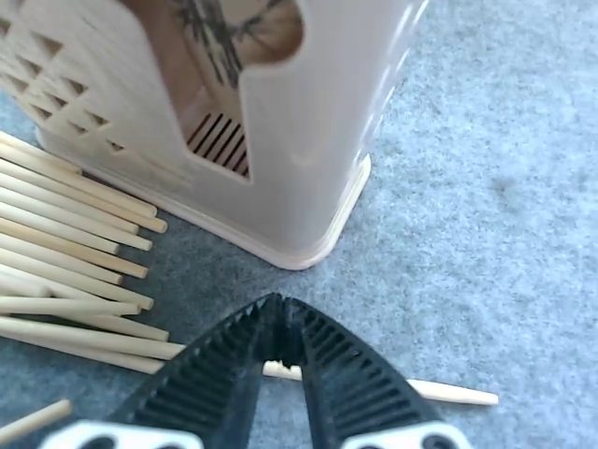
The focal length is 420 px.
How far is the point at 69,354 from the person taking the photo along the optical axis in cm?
15.2

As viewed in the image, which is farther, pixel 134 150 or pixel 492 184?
pixel 492 184

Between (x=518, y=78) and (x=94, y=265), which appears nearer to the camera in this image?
(x=94, y=265)

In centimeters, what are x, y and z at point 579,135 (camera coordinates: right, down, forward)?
(13.7, -4.6, 21.5)

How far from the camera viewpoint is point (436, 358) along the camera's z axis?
0.163m

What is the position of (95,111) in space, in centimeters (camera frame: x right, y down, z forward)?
(-6.6, -3.5, 13.0)

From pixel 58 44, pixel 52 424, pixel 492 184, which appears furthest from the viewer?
pixel 492 184

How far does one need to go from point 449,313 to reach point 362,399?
97mm

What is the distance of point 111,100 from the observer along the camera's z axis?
0.119 metres

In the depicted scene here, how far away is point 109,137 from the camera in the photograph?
0.144 metres

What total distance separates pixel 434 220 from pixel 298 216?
3.11 inches

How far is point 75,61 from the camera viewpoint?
0.108m

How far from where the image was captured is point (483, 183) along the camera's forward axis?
0.197m

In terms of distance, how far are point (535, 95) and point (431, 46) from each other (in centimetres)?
6.1

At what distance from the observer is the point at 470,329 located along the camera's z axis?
0.169 m

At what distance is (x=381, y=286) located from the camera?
17.3 cm

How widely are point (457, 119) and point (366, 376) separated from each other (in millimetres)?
160
